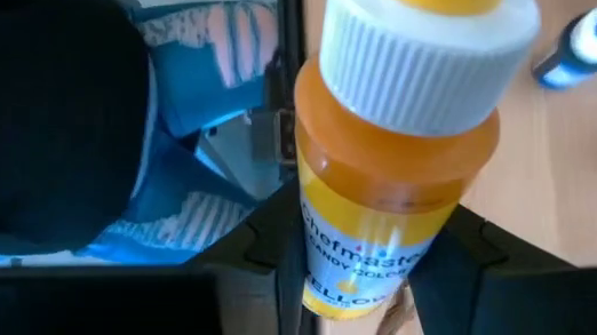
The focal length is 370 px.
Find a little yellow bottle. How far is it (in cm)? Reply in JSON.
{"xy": [432, 21], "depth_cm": 4.2}
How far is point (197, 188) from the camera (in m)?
0.703
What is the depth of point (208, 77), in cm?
65.5
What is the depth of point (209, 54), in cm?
64.4
